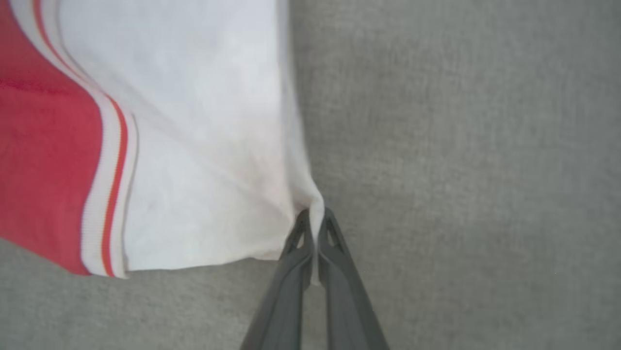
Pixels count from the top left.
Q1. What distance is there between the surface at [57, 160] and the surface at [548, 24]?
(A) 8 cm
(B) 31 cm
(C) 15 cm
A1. B

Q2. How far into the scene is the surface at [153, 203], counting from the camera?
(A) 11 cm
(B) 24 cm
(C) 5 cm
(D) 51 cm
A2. A

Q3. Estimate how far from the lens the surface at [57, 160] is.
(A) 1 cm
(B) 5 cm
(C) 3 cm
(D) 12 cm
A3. D

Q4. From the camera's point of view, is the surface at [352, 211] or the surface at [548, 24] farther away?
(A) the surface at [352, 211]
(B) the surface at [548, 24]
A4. B

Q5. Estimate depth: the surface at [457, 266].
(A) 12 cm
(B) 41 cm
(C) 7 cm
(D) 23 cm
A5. A

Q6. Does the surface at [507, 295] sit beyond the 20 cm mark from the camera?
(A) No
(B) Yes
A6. A

